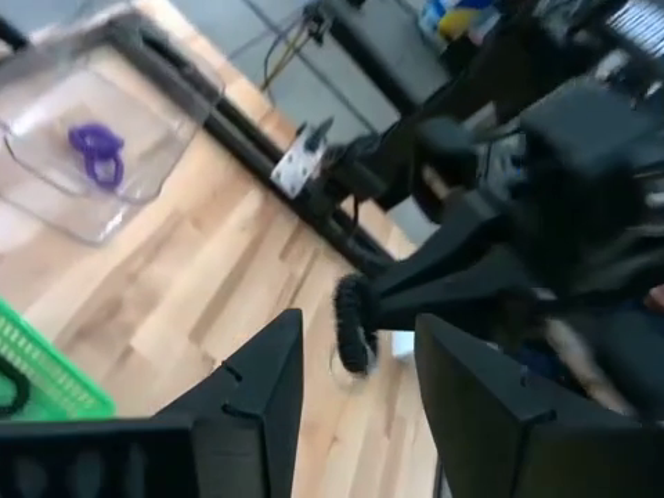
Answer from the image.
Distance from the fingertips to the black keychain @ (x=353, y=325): 3.2 in.
